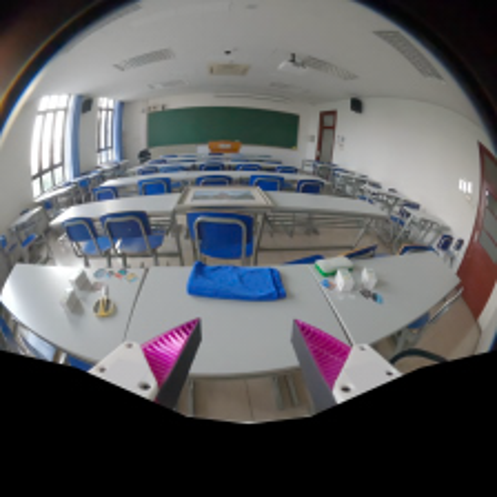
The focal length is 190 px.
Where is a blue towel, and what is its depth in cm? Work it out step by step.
Position in the image: (214, 282)
Edge pixels: (190, 278), (283, 287)
Apparent size = √((283 - 190)² + (287 - 278)²) = 93 px
Real size ≈ 29.6 cm
Distance = focal length · real size / apparent size = 190 · 29.6 / 93 = 60.5 cm
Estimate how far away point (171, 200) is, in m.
1.299
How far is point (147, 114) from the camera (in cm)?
488.5
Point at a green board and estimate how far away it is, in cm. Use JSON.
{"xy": [194, 125], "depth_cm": 553.7}
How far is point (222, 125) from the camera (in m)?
5.738
